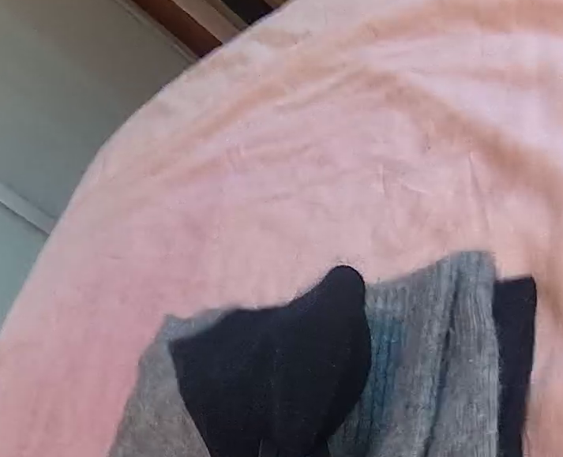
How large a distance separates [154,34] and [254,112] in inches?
46.41

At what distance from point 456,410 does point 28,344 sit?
53.2cm

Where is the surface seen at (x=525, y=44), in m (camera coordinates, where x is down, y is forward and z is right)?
(-0.094, 0.264, 0.118)

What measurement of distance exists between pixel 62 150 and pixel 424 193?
1073 mm

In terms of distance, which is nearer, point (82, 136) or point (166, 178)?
point (166, 178)

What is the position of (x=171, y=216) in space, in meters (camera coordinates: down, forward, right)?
(-0.010, 0.466, -0.087)

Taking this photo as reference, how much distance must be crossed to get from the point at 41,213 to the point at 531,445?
1077 millimetres

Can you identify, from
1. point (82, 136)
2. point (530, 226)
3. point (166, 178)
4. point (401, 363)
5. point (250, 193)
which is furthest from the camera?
point (82, 136)

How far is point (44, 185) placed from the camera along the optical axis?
1.120 meters

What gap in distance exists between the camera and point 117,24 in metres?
1.427

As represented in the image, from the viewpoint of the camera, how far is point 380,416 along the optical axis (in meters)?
0.143

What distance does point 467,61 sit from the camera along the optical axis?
0.293 meters

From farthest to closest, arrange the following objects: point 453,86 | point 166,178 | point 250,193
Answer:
point 166,178 > point 250,193 > point 453,86

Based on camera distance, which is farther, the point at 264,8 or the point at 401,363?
the point at 264,8

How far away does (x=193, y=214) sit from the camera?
0.437 m

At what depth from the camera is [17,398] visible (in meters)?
0.513

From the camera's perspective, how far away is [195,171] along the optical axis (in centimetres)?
48.7

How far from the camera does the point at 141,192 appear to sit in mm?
563

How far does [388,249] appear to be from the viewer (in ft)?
0.824

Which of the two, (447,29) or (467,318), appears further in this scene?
(447,29)

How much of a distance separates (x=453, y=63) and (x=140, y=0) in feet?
4.519

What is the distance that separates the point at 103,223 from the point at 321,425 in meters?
0.519

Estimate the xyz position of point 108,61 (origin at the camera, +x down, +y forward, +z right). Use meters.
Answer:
(-0.417, 1.365, -0.420)
